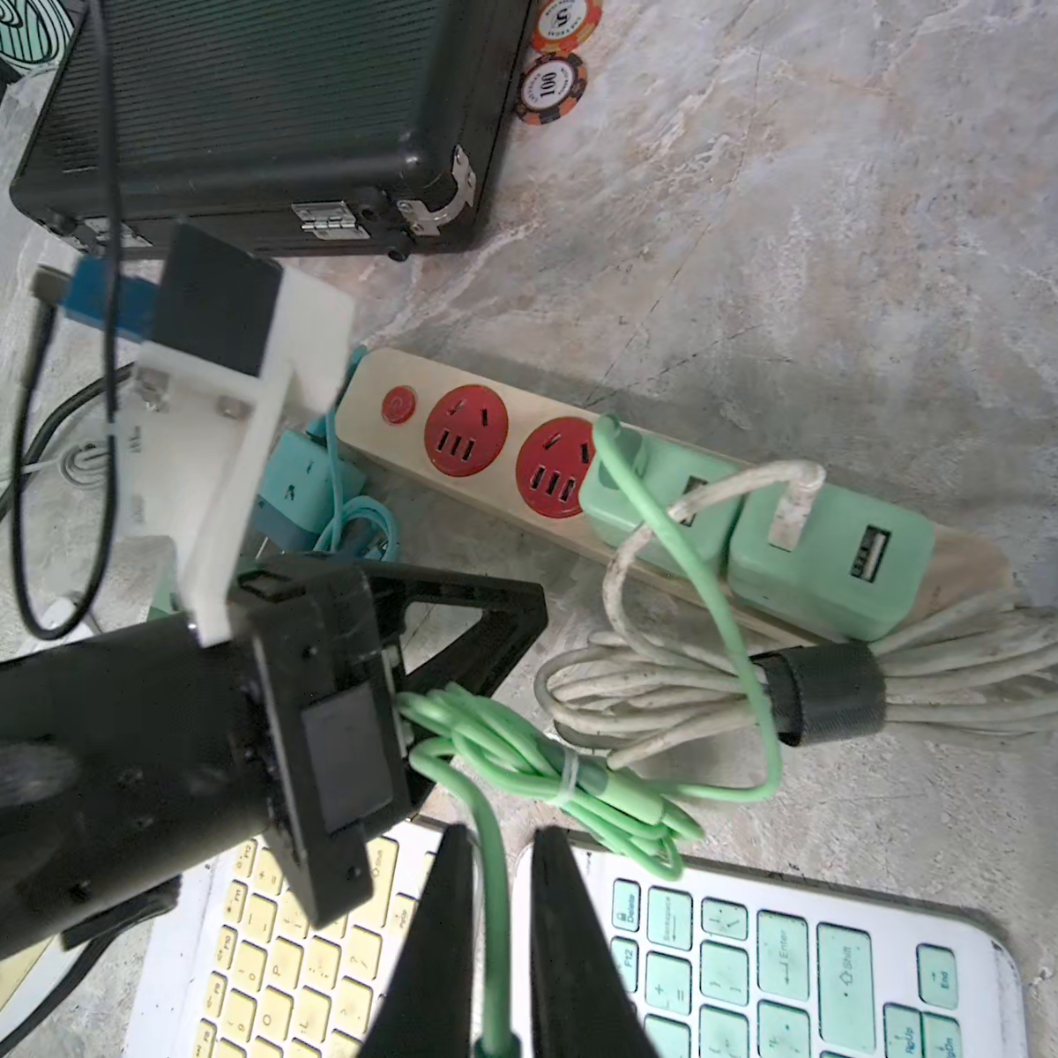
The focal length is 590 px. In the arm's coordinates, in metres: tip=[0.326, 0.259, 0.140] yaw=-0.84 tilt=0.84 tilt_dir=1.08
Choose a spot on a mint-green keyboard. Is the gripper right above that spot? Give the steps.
Mint-green keyboard: pixel (778, 972)
Where the gripper would land: (581, 814)
Gap right in the picture ≈ 0.044 m
Gap up in the picture ≈ -0.048 m
Picture right, in the arm's axes = (cos(yaw), sin(yaw)) = (cos(-0.84), sin(-0.84)) = (0.667, -0.745)
Picture up, in the arm's axes = (-sin(yaw), cos(yaw)) = (0.745, 0.667)
Move = gap right × picture right + gap up × picture up = 0.044 × (0.667, -0.745) + (-0.048) × (0.745, 0.667) = (-0.006, -0.065) m
New position = tip + move = (0.326, 0.259) + (-0.006, -0.065) = (0.320, 0.194) m
Distance to move = √((-0.006)² + (-0.065)²) = 0.065 m
Lined up (within 0.02 m)? 0.065 ≥ 0.02, so no
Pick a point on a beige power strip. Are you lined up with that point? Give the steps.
Beige power strip: pixel (367, 404)
Where the gripper would land: (581, 814)
Gap right in the picture ≈ -0.102 m
Gap up in the picture ≈ 0.147 m
Picture right, in the arm's axes = (cos(yaw), sin(yaw)) = (cos(-0.84), sin(-0.84)) = (0.667, -0.745)
Picture up, in the arm's axes = (-sin(yaw), cos(yaw)) = (0.745, 0.667)
Move = gap right × picture right + gap up × picture up = -0.102 × (0.667, -0.745) + 0.147 × (0.745, 0.667) = (0.041, 0.174) m
New position = tip + move = (0.326, 0.259) + (0.041, 0.174) = (0.367, 0.433) m
Distance to move = √(0.041² + 0.174²) = 0.179 m
Lined up (within 0.02 m)? 0.179 ≥ 0.02, so no
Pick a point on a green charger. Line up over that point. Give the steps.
Green charger: pixel (715, 530)
Where the gripper would land: (581, 814)
Gap right in the picture ≈ 0.038 m
Gap up in the picture ≈ 0.065 m
Picture right, in the arm's axes = (cos(yaw), sin(yaw)) = (cos(-0.84), sin(-0.84)) = (0.667, -0.745)
Picture up, in the arm's axes = (-sin(yaw), cos(yaw)) = (0.745, 0.667)
Move = gap right × picture right + gap up × picture up = 0.038 × (0.667, -0.745) + 0.065 × (0.745, 0.667) = (0.074, 0.015) m
New position = tip + move = (0.326, 0.259) + (0.074, 0.015) = (0.400, 0.274) m
Distance to move = √(0.074² + 0.015²) = 0.076 m
Lined up to begin with (within 0.02 m)? 0.076 ≥ 0.02, so no
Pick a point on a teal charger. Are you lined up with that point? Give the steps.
Teal charger: pixel (301, 487)
Where the gripper would land: (581, 814)
Gap right in the picture ≈ -0.133 m
Gap up in the picture ≈ 0.114 m
Picture right, in the arm's axes = (cos(yaw), sin(yaw)) = (cos(-0.84), sin(-0.84)) = (0.667, -0.745)
Picture up, in the arm's axes = (-sin(yaw), cos(yaw)) = (0.745, 0.667)
Move = gap right × picture right + gap up × picture up = -0.133 × (0.667, -0.745) + 0.114 × (0.745, 0.667) = (-0.004, 0.175) m
New position = tip + move = (0.326, 0.259) + (-0.004, 0.175) = (0.322, 0.434) m
Distance to move = √((-0.004)² + 0.175²) = 0.175 m
Lined up (within 0.02 m)? 0.175 ≥ 0.02, so no
